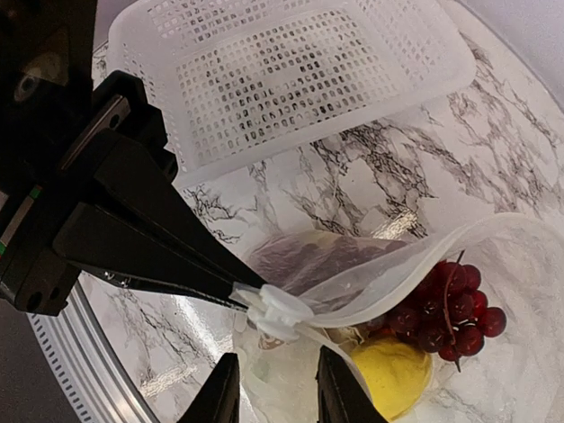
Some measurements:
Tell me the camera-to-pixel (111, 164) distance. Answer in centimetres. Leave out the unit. 9.1
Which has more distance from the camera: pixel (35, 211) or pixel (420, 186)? pixel (420, 186)
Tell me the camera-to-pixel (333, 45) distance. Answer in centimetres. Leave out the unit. 36.3
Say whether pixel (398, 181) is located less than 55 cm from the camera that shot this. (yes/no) yes
